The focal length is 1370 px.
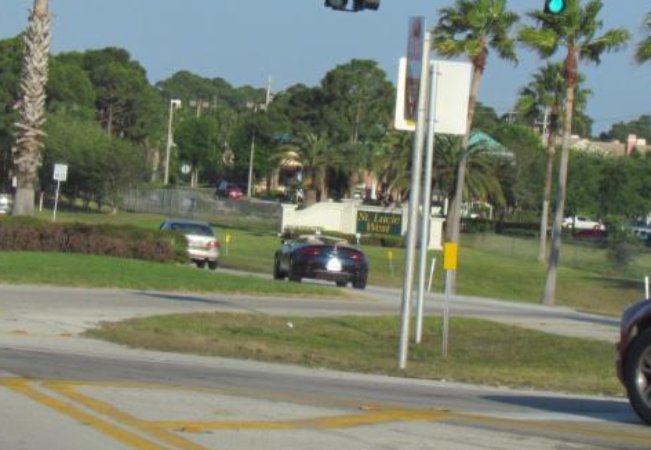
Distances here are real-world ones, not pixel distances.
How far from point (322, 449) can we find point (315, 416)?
155 cm

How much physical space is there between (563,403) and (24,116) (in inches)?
1053

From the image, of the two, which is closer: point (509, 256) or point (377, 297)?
point (377, 297)

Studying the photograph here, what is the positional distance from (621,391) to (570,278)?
134 feet

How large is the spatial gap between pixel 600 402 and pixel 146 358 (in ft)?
17.7

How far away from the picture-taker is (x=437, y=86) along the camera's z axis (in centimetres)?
1641

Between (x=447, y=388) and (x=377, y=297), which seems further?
(x=377, y=297)

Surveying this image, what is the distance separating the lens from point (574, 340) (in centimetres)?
2264

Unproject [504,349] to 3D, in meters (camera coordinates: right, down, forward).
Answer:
(2.74, 1.91, 21.00)

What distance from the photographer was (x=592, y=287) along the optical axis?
52.6m

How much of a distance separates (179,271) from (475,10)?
24239mm

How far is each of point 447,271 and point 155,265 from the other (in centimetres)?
1402

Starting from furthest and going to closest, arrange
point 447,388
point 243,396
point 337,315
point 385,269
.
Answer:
point 385,269 > point 337,315 > point 447,388 > point 243,396

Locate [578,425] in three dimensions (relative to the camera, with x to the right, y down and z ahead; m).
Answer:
(1.95, 1.54, 10.53)

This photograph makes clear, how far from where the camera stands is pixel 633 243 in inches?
2460

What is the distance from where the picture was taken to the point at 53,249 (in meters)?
34.6

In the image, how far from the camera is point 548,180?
66.7 m

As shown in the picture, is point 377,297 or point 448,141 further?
point 448,141

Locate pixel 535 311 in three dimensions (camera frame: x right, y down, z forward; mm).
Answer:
(5118, 2098, 33291)

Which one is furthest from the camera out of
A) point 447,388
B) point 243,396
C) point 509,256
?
point 509,256

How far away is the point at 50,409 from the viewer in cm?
1030

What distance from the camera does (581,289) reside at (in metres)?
52.1

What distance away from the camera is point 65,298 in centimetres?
2465
